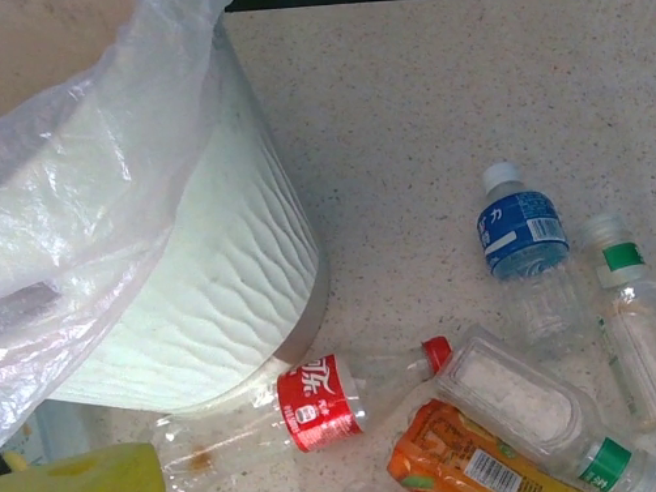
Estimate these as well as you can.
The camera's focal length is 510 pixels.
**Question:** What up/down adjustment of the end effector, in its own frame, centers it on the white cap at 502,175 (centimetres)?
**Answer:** The up/down offset of the white cap at 502,175 from the tool axis, in gripper coordinates, is 3.6 cm down.

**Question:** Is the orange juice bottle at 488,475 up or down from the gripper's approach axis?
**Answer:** You'd move down.

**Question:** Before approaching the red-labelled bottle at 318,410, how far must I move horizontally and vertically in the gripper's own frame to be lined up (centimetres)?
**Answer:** Move the gripper 6.2 cm left and 16.5 cm down.

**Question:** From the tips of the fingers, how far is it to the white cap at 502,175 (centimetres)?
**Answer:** It measures 34.9 cm.

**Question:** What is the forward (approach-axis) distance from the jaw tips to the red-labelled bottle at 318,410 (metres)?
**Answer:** 0.207 m in the pointing direction.

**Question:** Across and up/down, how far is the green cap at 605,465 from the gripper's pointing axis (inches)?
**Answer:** The alignment correction needed for the green cap at 605,465 in the end effector's frame is 5.0 in right and 7.1 in down.

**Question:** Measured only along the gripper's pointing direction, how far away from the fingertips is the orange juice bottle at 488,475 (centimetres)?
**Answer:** Approx. 16.5 cm.

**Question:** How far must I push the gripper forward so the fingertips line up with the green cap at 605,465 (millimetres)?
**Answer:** 173 mm from the fingertips.

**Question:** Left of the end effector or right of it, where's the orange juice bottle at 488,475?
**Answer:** Should be right.

